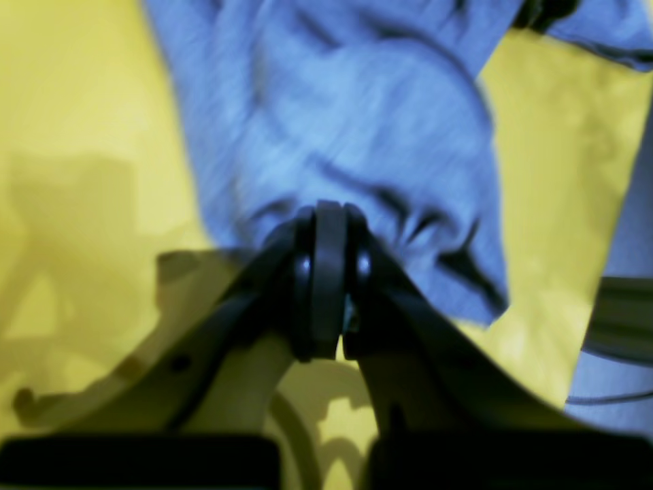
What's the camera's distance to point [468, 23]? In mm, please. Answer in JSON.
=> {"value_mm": 216}
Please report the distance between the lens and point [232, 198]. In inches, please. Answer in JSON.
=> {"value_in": 6.2}
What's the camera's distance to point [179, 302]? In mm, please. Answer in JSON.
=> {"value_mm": 163}
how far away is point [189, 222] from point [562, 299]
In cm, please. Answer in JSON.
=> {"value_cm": 23.8}
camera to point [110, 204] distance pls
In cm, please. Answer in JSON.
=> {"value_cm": 15.5}
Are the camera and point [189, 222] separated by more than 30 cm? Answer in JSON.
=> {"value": false}
